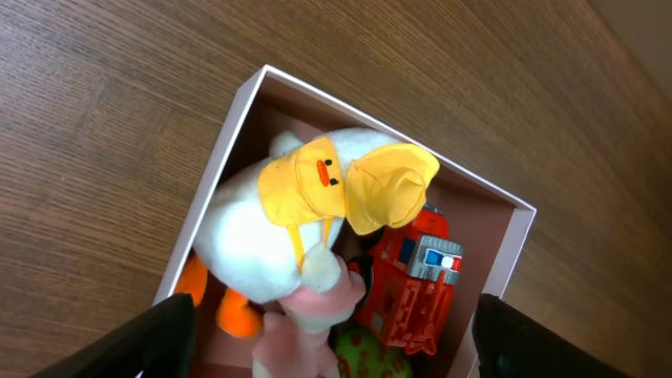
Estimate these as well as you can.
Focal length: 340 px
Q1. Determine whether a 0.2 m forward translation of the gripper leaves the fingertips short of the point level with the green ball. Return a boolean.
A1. False

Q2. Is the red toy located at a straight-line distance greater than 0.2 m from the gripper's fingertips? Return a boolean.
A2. False

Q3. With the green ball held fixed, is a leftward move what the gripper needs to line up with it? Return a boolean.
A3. False

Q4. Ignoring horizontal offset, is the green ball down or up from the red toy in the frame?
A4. Down

